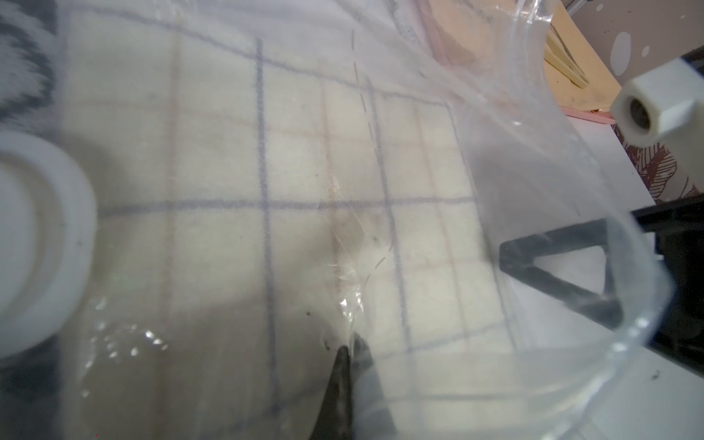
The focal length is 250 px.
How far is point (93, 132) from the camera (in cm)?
7.9
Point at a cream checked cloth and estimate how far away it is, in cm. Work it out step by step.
Location: (277, 175)
Endpoints: (99, 220), (477, 215)
Size in pixels = sqrt((477 - 99)^2 + (220 - 215)^2) = 378 px
True size ≈ 17.1 cm
Depth = focal length * true size / size in pixels = 250 * 17.1 / 378 = 11.3 cm
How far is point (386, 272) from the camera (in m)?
0.12
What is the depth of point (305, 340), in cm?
9.4
